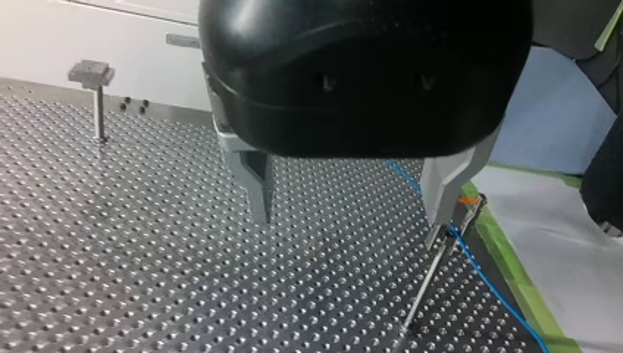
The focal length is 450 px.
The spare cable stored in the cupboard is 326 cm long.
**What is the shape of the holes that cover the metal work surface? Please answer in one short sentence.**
The holes are round.

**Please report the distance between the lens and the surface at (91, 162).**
0.584 meters

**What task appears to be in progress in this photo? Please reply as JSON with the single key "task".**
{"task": "working with a blue cable and upright posts on a perforated metal table"}

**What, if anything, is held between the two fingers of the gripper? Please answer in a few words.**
Nothing between the fingers

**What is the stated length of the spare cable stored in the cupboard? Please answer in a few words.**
326 cm

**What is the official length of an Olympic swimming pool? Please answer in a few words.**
50 metres

